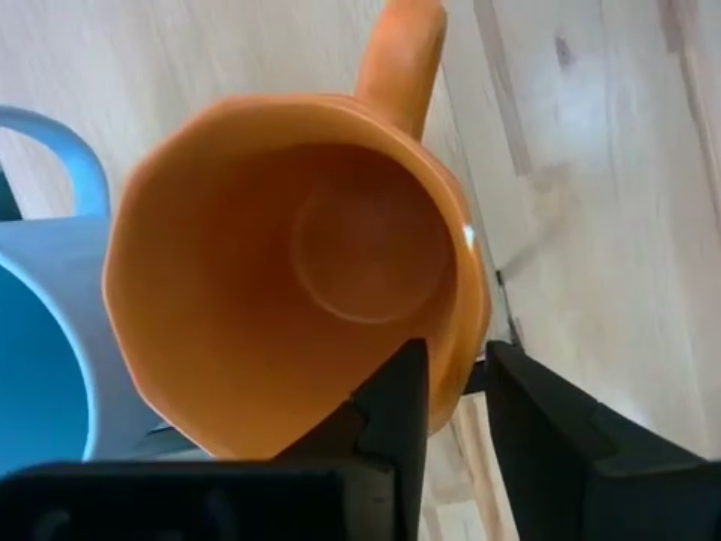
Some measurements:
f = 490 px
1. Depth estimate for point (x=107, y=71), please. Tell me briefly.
22.5 cm or so.
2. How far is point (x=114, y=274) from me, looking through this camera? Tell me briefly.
12.2 cm, roughly.
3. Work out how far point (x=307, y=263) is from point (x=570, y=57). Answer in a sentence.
I'd say 24.7 cm.
